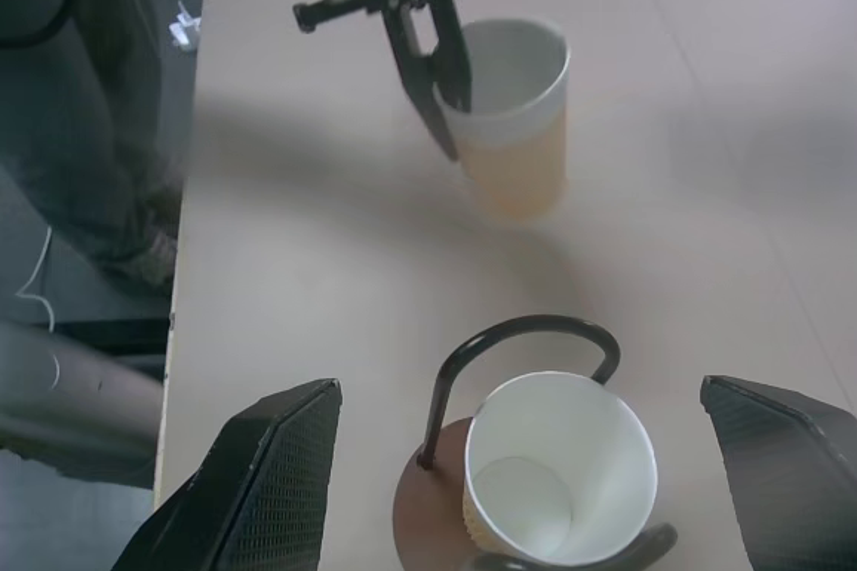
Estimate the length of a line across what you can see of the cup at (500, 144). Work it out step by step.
True size ≈ 10.1 cm
Endpoints: (498, 212), (505, 19)
Size in the image = √((505 − 498)² + (212 − 19)²) = 193 px
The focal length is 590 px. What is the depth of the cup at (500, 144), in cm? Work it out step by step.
Depth = focal length × true size / size in the image = 590 × 10.1 / 193 = 30.9 cm
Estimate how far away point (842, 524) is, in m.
0.067
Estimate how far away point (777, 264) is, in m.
0.393
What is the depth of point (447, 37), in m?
0.269
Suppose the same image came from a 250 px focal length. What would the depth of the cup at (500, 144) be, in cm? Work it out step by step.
Depth = focal length × true size / size in the image = 250 × 10.1 / 193 = 13.1 cm
